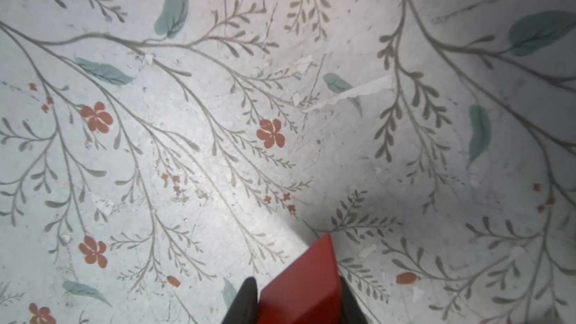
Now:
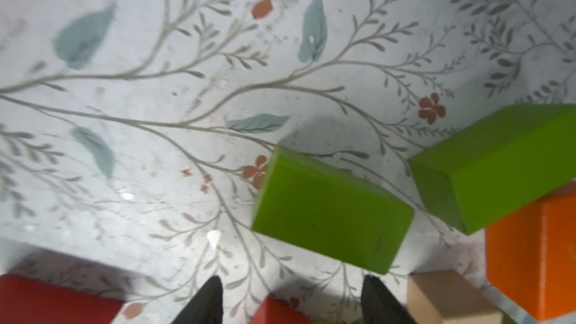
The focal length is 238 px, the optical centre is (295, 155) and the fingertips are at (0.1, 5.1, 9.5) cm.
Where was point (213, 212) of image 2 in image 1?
[532, 231]
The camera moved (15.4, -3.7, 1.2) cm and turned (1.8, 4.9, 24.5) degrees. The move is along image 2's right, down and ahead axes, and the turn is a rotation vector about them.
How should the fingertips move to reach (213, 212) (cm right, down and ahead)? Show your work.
Same point in image 1: (532, 231)
Lens distortion: small
Corrected for the turn = (532, 231) rotated by (-1.8, -4.9, -24.5) degrees = (506, 139)
Shift in x = 506 − 213 = 293 px
Pixels from centre = 506 − 295 = 211 px
Depth = (focal length × move right − pixels from centre × move ahead) / shift = (238 × 15.4 − 211 × 1.2) / 293 = (3665.2 − 253.2) / 293 = 3412 / 293 = 11.6 cm
Right of the camera ≈ -4.0 cm
Down from the camera ≈ 2.6 cm
From the fingertips = (right, down, depth) − fingertips = (-4.0, 2.6, 11.6) − (0.1, 5.1, 9.5) = (-4.1, -2.5, 2.1) cm
Between the fingers? no
